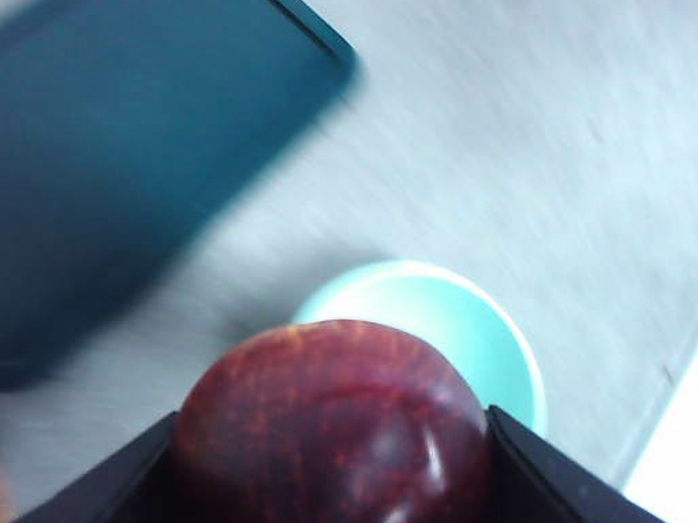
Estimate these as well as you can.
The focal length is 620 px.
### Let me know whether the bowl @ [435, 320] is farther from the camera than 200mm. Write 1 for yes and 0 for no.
1

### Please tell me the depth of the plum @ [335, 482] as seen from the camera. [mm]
around 88mm

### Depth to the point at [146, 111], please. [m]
around 0.340m

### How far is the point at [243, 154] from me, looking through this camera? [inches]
around 13.6in

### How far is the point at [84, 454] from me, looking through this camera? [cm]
around 27.8cm

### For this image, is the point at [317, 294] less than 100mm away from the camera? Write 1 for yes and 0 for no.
0

